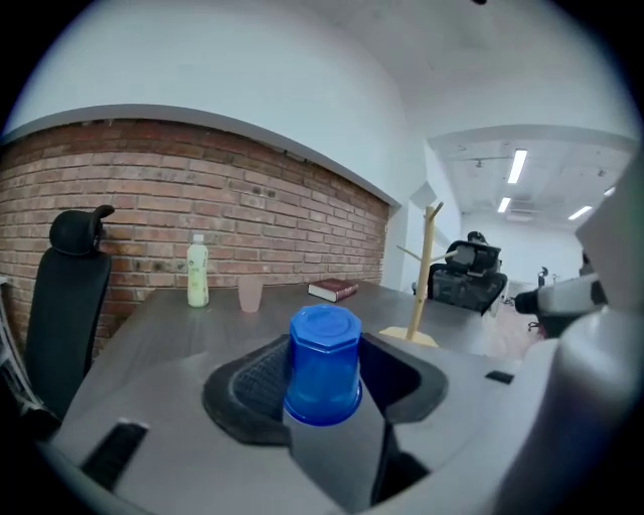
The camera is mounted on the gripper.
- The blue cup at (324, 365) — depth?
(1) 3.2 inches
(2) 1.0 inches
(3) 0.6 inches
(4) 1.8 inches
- (1)
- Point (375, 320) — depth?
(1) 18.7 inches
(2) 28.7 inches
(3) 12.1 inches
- (1)
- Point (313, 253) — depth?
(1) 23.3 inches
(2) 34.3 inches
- (2)
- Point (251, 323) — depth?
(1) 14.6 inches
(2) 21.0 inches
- (1)
